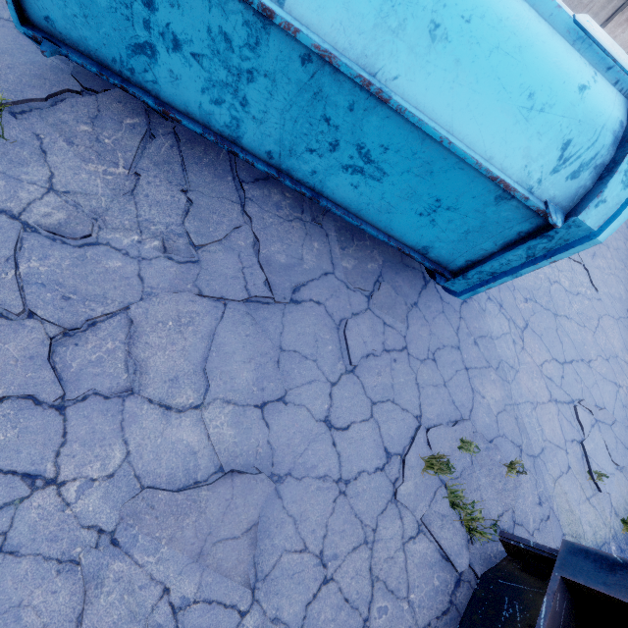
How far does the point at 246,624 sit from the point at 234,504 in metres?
0.88

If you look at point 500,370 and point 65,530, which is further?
point 500,370

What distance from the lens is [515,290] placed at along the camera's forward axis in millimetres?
5961

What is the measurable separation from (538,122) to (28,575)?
16.6 feet

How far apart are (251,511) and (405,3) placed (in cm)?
409

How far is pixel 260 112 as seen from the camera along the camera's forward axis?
9.72ft

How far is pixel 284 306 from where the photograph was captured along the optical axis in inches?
145

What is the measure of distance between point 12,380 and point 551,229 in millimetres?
4835

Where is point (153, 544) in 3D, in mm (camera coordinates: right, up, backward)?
(-1229, -1763, -2406)

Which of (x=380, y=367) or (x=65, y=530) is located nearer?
(x=65, y=530)

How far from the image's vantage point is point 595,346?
6457 millimetres

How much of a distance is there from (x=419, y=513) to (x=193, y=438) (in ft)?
8.38

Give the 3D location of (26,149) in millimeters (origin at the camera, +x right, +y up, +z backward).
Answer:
(-2829, 1614, -3084)

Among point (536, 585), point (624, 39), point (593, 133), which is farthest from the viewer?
point (624, 39)

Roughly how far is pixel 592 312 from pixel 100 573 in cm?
923

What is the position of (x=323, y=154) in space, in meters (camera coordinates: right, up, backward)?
(0.09, 1.61, -3.16)

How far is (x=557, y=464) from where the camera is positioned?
4664mm

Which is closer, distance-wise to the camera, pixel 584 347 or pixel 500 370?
pixel 500 370

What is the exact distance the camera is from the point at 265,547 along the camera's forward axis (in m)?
2.71

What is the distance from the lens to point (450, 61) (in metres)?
2.41

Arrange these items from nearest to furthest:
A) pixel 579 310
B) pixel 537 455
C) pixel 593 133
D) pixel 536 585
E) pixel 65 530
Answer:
pixel 65 530, pixel 593 133, pixel 536 585, pixel 537 455, pixel 579 310

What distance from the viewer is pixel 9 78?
3.23 m

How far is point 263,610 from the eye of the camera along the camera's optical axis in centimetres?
254
